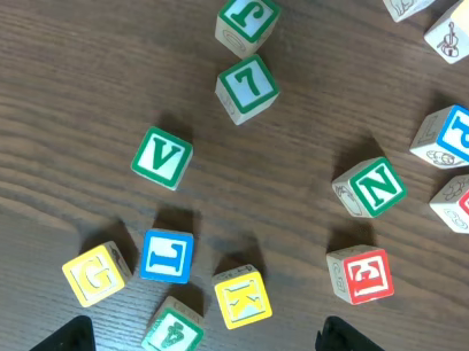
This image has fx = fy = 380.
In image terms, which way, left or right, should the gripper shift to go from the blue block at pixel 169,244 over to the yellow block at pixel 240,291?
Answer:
right
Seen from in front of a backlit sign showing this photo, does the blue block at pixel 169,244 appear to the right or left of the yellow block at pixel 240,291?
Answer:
left
